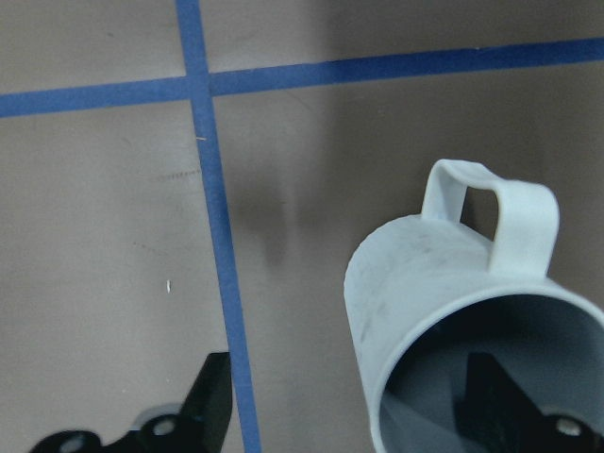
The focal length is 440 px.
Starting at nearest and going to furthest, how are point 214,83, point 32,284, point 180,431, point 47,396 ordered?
1. point 180,431
2. point 214,83
3. point 32,284
4. point 47,396

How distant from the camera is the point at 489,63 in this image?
20.1 cm

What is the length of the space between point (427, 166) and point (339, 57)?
67 mm

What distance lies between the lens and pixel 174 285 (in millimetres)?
228

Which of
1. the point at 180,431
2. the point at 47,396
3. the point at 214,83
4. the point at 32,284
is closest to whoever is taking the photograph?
the point at 180,431

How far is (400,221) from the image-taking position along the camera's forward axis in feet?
0.719

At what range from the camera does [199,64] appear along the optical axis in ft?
0.647

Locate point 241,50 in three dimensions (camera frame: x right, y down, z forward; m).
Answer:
(-0.028, -0.080, 0.196)

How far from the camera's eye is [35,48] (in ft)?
0.633

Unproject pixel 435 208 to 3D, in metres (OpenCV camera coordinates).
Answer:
(0.066, -0.010, 0.219)

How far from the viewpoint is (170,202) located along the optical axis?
0.215 metres

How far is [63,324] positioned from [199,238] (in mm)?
89

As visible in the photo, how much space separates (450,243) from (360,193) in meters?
0.056

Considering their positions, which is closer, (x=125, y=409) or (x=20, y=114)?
(x=20, y=114)

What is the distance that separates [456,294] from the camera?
5.23 inches

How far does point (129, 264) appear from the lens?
0.224m

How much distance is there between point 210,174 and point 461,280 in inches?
4.99

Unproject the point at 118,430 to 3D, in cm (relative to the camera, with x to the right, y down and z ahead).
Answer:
(-10.8, 11.8, 25.4)

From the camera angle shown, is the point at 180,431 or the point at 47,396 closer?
the point at 180,431

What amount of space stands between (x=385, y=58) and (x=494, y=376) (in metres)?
0.141

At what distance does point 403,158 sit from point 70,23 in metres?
0.162

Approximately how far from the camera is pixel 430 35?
196 millimetres

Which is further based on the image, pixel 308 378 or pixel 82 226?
pixel 308 378
